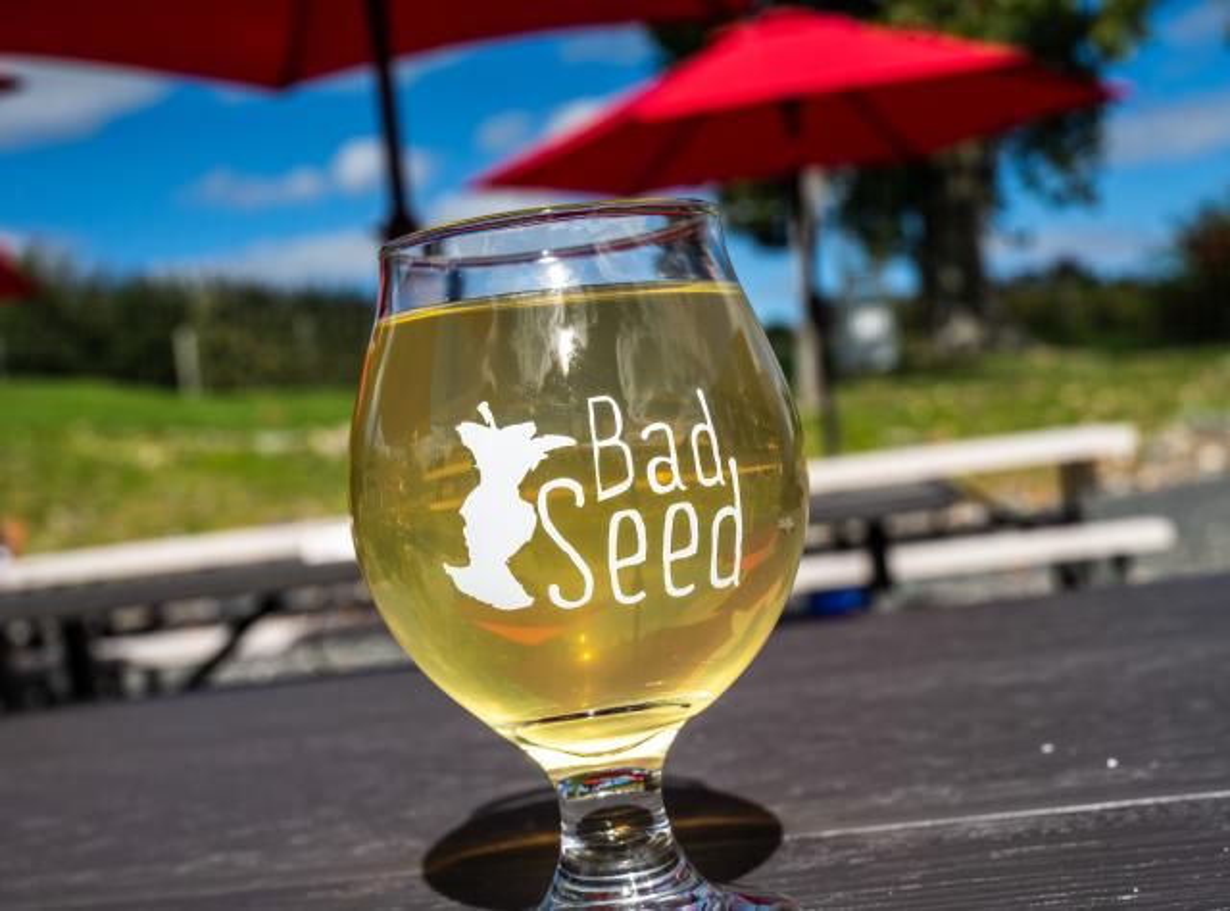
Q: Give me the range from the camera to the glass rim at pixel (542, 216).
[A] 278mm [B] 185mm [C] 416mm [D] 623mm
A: [C]
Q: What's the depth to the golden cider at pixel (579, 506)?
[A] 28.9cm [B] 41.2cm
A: [B]
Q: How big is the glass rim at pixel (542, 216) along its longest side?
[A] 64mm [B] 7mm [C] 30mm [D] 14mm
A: [A]
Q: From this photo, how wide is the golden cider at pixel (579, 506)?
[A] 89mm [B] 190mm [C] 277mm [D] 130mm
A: [A]
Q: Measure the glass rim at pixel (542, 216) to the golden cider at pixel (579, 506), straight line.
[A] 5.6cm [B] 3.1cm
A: [A]
